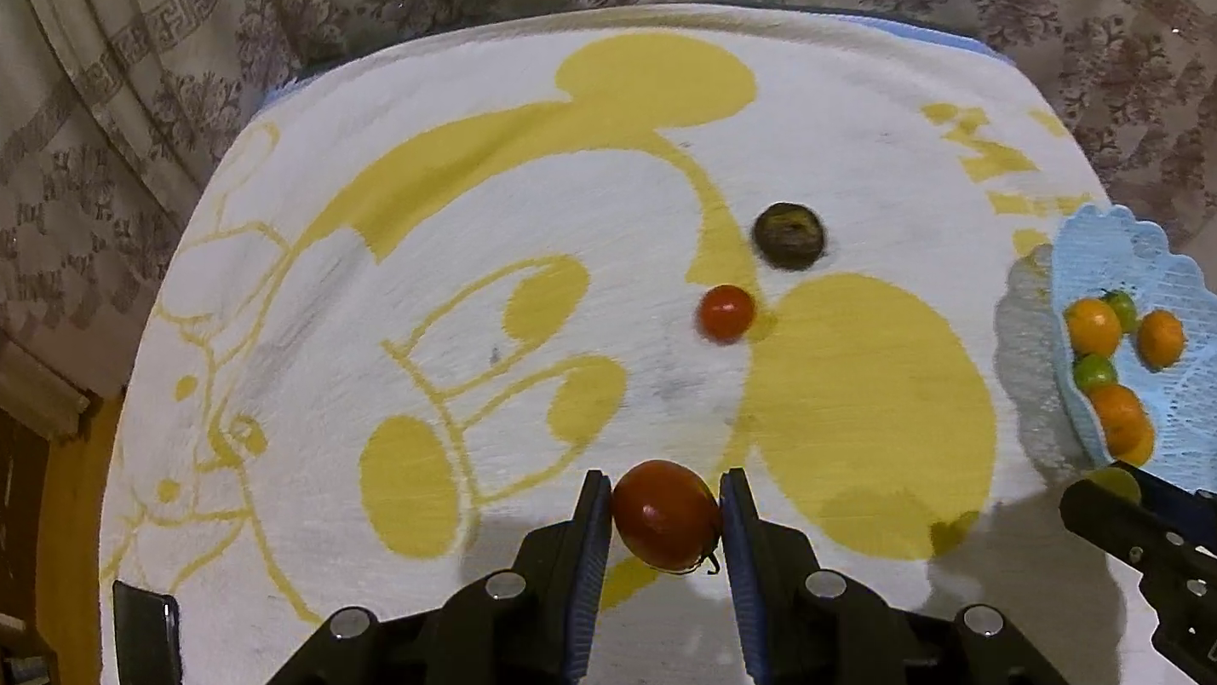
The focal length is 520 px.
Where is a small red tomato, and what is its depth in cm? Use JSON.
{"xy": [724, 310], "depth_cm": 25.0}
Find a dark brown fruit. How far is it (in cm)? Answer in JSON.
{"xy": [790, 237], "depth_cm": 27.0}
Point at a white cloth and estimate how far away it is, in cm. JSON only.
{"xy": [431, 291], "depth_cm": 27.4}
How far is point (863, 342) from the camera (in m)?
0.26
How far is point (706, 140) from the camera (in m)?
0.33
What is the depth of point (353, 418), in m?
0.24
